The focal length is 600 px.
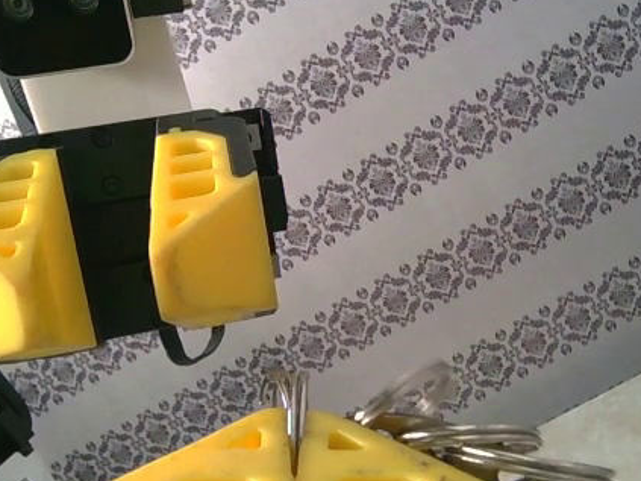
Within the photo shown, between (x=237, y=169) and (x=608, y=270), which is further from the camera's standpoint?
(x=608, y=270)

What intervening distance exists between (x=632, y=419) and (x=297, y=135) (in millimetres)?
476

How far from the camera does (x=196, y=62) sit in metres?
0.69

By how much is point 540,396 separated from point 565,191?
10.19 inches

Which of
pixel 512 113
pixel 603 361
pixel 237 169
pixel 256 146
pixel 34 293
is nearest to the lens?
pixel 34 293

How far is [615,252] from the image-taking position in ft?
2.39

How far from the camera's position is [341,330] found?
75.1 cm

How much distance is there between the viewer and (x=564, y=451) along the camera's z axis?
657 mm

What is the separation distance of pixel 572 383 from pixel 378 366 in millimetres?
242

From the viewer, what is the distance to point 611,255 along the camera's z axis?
0.73 m

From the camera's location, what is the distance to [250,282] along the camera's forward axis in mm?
136

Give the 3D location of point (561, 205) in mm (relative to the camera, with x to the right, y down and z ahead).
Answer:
(286, -42, 718)

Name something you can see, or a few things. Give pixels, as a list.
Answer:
- keyring [476,440]

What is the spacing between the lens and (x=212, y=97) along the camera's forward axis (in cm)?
69.4

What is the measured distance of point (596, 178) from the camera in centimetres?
71.1

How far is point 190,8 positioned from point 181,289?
63.1 cm

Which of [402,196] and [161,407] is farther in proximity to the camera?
[161,407]

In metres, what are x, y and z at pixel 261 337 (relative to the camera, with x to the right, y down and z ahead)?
(-0.075, 0.121, 0.754)
